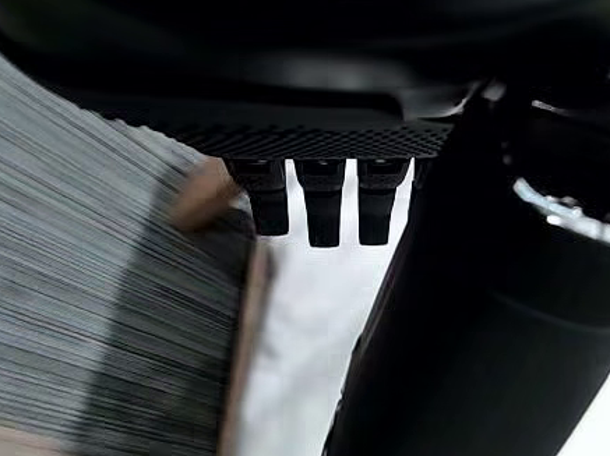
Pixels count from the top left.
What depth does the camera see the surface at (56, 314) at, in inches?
25.8 inches

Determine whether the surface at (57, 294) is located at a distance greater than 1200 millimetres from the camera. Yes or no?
No

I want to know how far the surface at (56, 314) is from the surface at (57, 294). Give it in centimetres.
2.9 centimetres

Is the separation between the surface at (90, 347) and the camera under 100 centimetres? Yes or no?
Yes

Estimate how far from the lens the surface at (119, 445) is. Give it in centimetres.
65.0 centimetres

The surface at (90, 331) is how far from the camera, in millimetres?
679 millimetres

